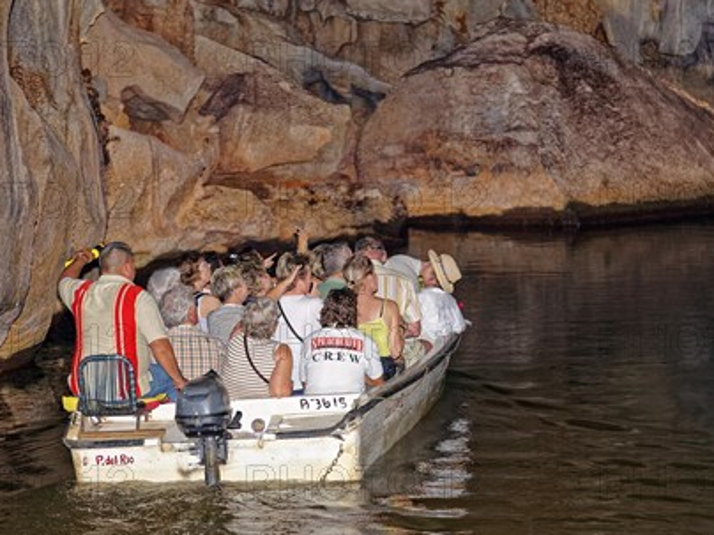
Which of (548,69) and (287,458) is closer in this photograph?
(287,458)

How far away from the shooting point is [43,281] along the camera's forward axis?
16.7m

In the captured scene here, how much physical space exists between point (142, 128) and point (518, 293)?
8.54 metres

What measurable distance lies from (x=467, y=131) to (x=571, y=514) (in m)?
23.3

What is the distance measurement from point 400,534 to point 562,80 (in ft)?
82.5

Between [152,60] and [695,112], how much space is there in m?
14.5

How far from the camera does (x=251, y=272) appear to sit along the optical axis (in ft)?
38.0

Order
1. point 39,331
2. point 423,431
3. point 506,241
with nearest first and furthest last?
point 423,431 < point 39,331 < point 506,241

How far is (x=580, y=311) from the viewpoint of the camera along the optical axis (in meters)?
19.6

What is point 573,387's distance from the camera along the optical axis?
14.7 m

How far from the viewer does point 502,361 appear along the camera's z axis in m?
16.2

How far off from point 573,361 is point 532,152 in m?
17.1

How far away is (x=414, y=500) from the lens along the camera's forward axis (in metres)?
10.7

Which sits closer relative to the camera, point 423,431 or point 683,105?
point 423,431

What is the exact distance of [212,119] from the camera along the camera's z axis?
97.3ft

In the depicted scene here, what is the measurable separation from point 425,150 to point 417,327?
64.5 ft

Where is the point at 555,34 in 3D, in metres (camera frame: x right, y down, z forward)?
(4.43, -5.20, 34.51)

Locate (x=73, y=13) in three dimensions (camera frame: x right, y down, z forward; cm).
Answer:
(-353, -317, 1948)

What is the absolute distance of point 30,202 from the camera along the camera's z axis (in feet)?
47.8

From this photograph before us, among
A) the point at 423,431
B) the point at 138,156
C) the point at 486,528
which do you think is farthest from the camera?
the point at 138,156

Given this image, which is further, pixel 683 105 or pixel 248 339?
pixel 683 105

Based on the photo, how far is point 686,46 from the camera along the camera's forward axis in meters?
37.1

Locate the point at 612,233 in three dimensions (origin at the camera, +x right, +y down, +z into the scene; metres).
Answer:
(4.94, -0.65, 29.93)
